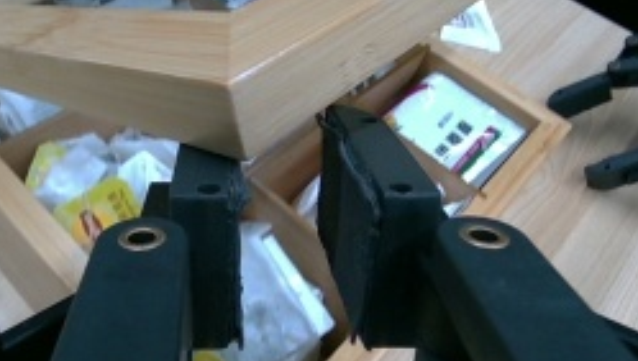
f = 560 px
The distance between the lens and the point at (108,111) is eleven centimetres.
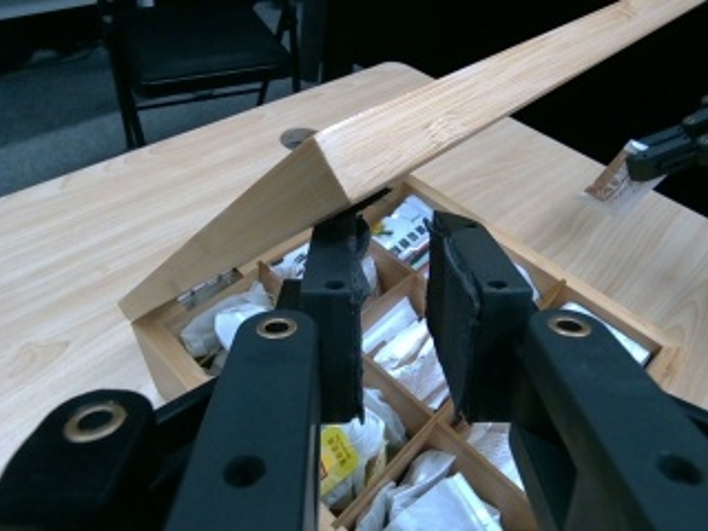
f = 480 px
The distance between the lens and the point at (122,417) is six centimetres.
